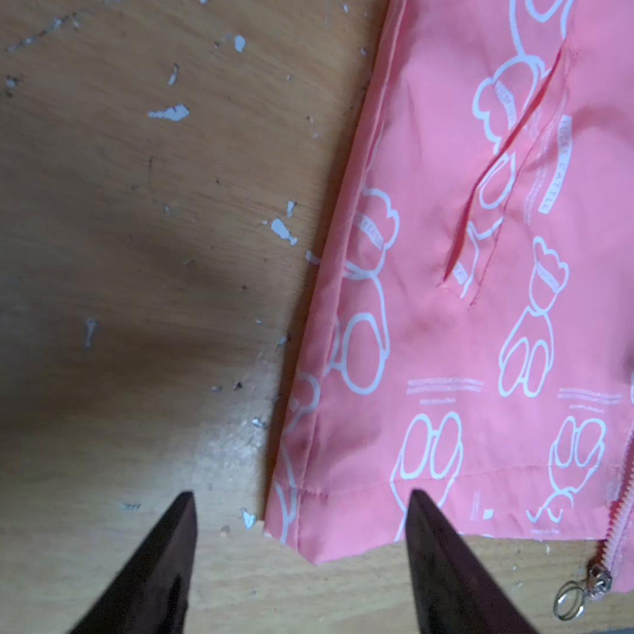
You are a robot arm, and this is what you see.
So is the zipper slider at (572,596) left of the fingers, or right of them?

right

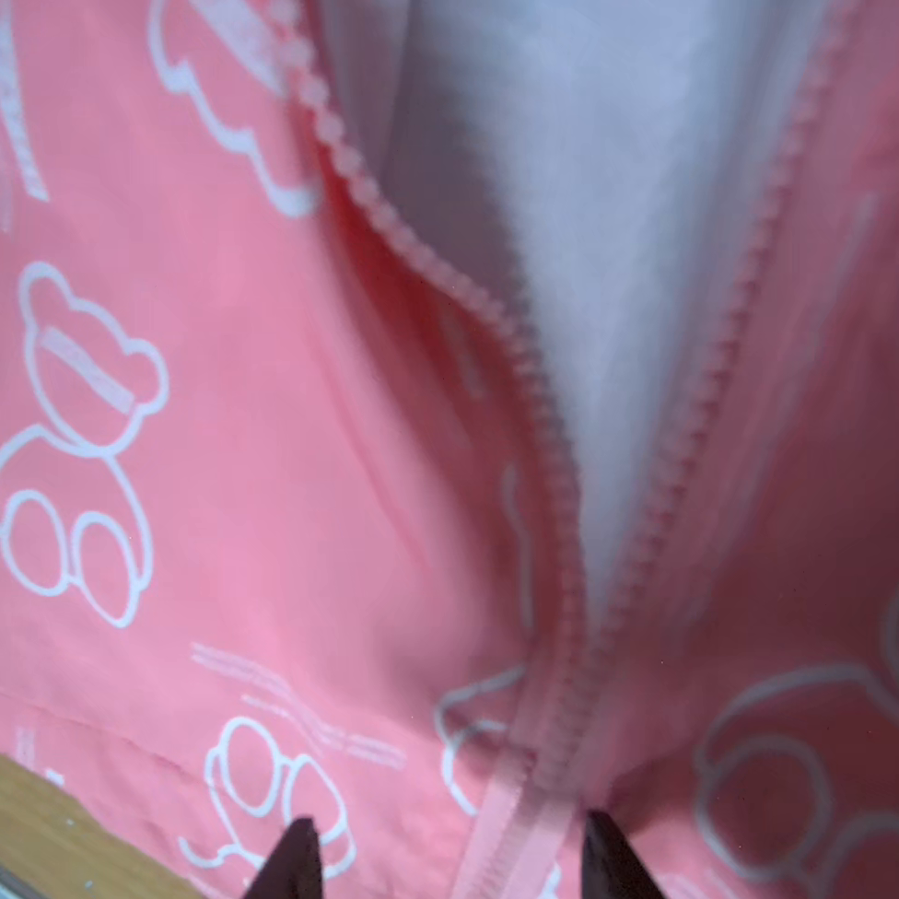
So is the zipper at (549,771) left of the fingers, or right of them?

right

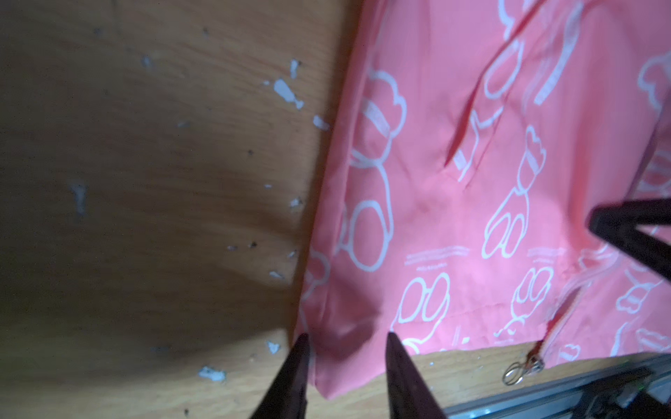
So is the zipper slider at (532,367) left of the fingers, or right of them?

right

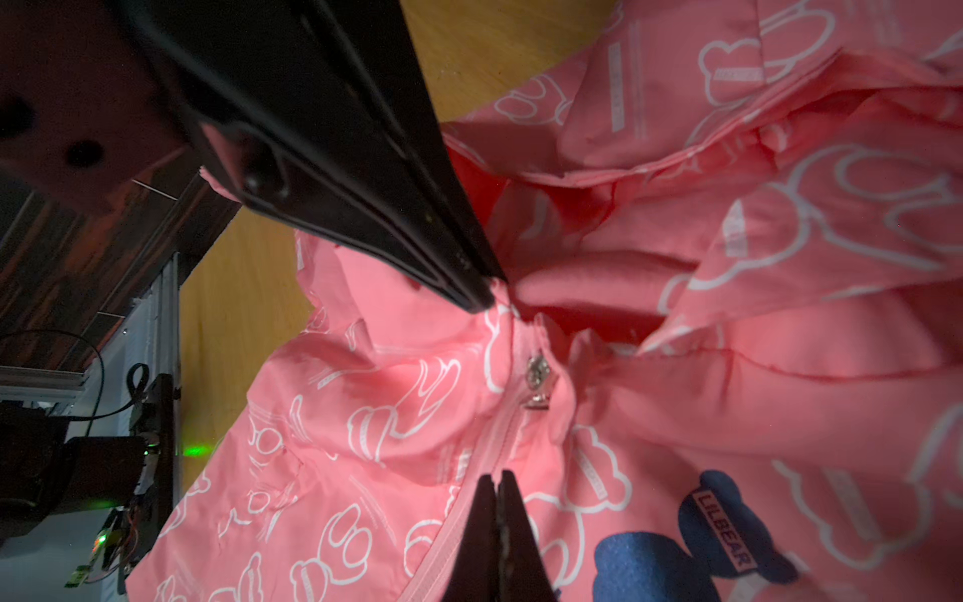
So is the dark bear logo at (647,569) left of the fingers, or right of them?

right

